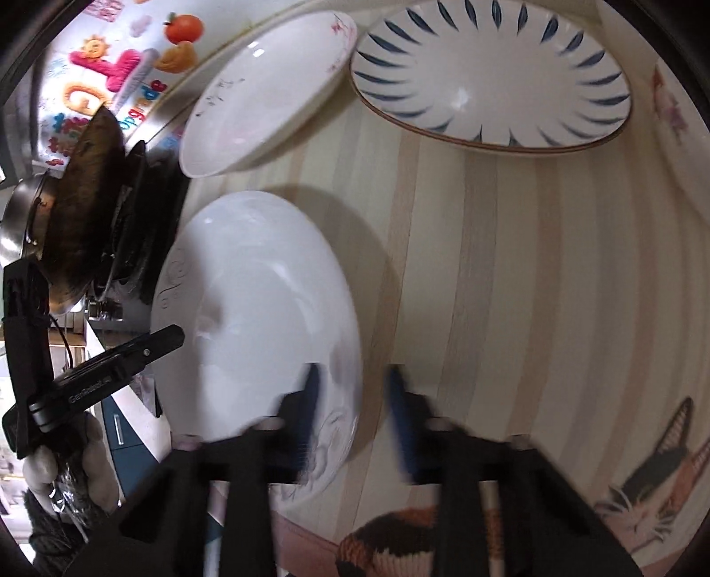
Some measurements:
[request] At which pixel can you see a flower plate, and how far away, in centimetres?
[reply] column 266, row 98, 20.0 cm
[request] Find the striped mat. Give the pixel, then the depth in centimetres.
[reply] column 533, row 289, 10.7 cm
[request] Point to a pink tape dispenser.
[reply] No pink tape dispenser in view, so I can't say.
